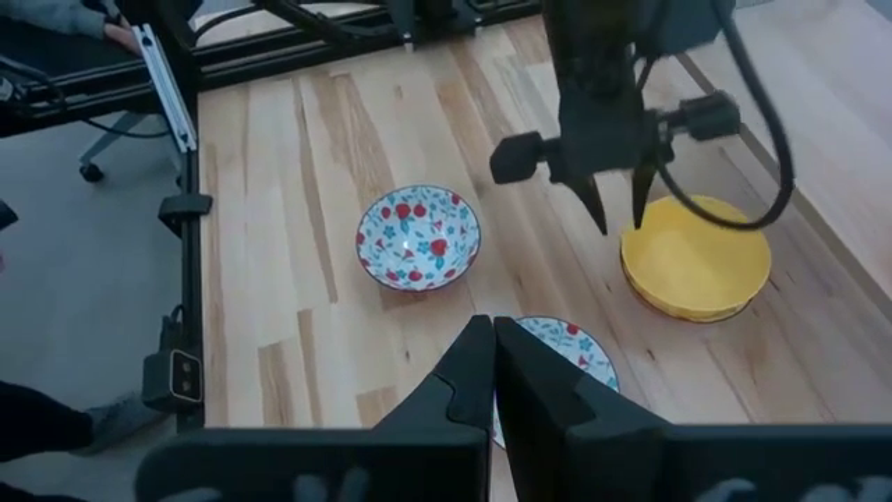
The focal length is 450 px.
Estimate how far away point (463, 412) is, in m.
0.062
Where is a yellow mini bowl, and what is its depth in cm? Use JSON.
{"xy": [694, 264], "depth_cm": 43.4}
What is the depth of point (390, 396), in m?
0.422
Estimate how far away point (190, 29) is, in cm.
65.2
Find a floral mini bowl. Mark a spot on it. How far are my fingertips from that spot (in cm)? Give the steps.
Where the fingertips would meet: pixel (491, 330), depth ≈ 10.9 cm
Floral mini bowl: pixel (420, 227), depth ≈ 49.1 cm
Ahead = object depth − fingertip depth = 49.1 − 10.9 = 38.2 cm
Right of the fingertips ≈ -4.0 cm
Down from the fingertips ≈ -4.6 cm
Total distance = √(ahead² + right² + down²) = √(38.2² + (-4.0)² + (-4.6)²) = 38.7 cm
